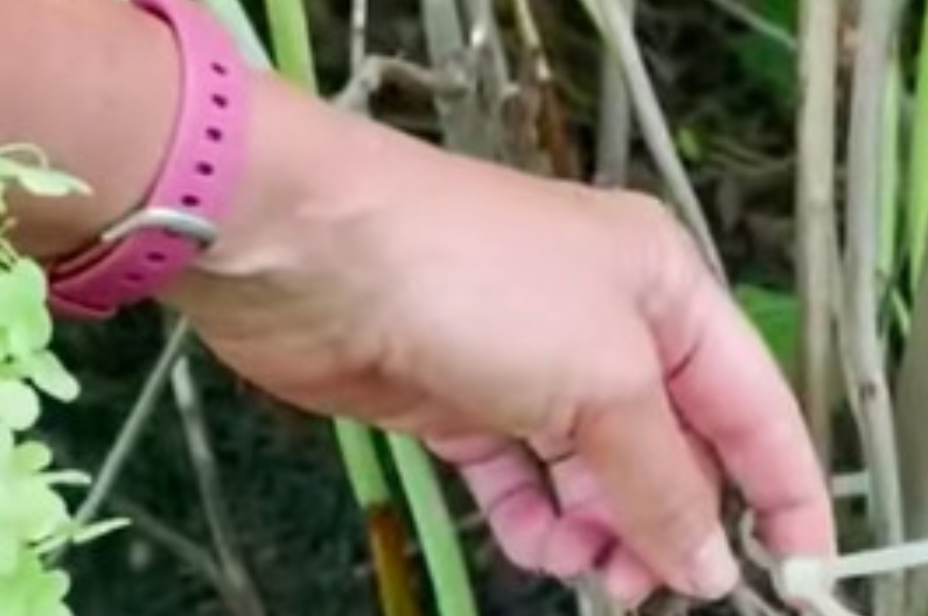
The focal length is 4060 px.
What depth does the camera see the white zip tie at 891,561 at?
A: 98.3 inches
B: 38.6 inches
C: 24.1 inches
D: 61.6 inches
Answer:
B
